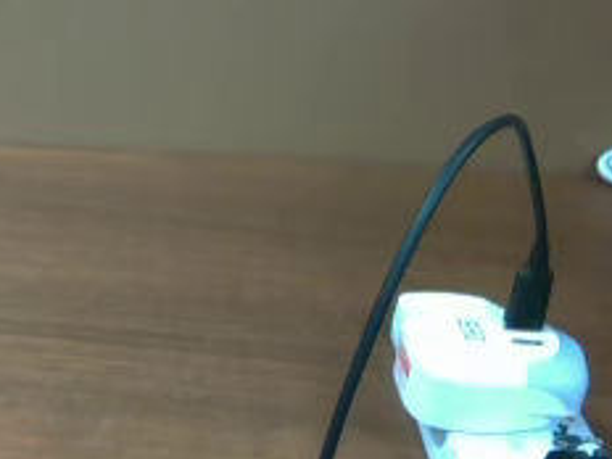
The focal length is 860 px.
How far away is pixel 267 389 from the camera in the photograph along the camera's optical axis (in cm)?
41.0

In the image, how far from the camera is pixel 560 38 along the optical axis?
0.637m

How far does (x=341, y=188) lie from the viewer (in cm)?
61.5

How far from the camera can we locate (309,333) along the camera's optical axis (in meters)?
0.457

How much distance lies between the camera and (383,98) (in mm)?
641

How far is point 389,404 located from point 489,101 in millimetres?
309

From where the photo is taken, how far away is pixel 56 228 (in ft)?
1.683

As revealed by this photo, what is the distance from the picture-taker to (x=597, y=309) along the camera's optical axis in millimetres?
518

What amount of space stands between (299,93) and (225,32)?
7.1 cm

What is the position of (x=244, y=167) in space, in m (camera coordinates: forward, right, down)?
(0.627, -0.047, -0.045)

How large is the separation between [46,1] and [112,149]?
120 millimetres

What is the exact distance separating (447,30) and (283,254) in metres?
0.214

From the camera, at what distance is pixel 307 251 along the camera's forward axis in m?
0.529

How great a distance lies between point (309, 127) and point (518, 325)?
0.302 metres

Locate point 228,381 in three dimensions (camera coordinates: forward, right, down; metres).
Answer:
(0.411, -0.038, 0.071)

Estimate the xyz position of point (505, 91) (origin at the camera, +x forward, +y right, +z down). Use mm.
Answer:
(651, 137, -100)

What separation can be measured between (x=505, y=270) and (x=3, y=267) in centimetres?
29.4

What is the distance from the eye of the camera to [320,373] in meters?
0.429
